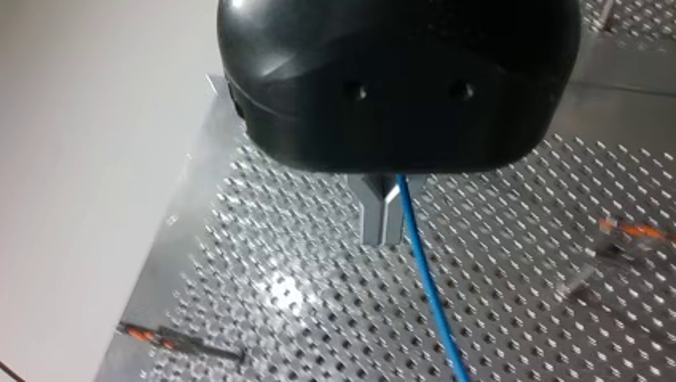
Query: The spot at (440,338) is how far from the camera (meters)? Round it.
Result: ~0.43 m
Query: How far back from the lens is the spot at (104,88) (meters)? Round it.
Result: ~0.64 m
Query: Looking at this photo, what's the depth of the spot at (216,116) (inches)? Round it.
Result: ~23 in
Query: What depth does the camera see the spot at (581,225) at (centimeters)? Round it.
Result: ~45 cm
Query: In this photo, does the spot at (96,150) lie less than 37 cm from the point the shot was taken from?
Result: nope
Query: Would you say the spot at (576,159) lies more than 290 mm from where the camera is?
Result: yep
